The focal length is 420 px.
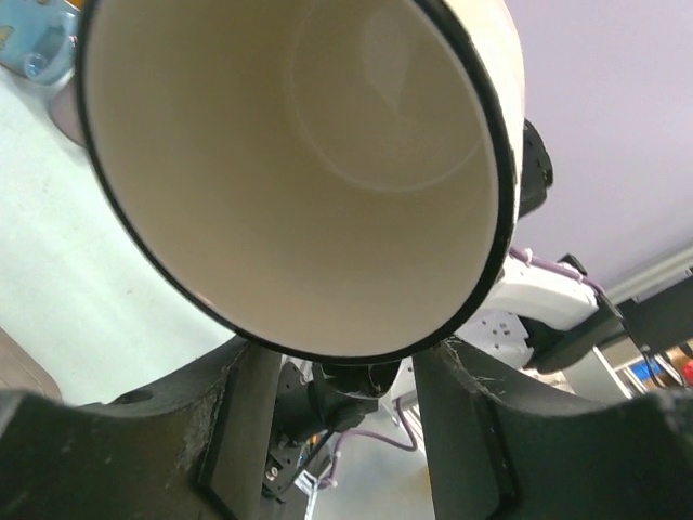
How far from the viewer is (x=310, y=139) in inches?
5.64

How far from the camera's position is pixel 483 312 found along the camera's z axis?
51.9 centimetres

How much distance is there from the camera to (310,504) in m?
0.505

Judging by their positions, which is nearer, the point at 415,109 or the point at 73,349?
the point at 415,109

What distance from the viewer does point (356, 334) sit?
107mm

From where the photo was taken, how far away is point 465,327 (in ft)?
1.682

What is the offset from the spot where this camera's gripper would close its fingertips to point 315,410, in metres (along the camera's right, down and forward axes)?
(-0.039, 0.157, 0.352)

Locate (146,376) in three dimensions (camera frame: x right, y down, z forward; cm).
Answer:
(-20.2, 11.2, 41.8)

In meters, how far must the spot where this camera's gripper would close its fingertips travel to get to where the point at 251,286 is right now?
0.046

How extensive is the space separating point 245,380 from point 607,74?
0.756 m

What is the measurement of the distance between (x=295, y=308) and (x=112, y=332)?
0.376 m

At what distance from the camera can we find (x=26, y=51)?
1.573ft

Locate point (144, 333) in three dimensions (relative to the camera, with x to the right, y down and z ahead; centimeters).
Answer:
(-21.8, 7.4, 44.7)

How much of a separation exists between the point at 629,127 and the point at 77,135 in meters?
0.796

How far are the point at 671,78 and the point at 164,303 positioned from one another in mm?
792

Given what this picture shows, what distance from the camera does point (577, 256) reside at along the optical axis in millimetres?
753

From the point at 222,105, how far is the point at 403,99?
0.059 meters

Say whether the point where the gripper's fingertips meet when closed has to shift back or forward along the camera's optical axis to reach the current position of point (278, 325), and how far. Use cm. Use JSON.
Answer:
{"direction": "back", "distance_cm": 4.1}

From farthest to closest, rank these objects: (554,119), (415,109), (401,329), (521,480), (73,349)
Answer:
(554,119) → (73,349) → (415,109) → (401,329) → (521,480)

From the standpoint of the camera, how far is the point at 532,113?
26.48 inches

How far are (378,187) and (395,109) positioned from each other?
2.7cm

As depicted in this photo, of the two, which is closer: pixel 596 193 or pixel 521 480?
pixel 521 480

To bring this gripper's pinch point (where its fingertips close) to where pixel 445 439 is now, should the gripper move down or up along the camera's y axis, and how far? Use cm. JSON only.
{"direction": "down", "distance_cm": 2.2}

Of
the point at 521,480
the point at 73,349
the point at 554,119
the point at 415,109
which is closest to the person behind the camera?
the point at 521,480

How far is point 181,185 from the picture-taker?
0.353ft

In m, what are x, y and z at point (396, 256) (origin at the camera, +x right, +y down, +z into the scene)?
(0.014, -0.002, 0.127)

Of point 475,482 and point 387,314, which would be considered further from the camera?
point 387,314
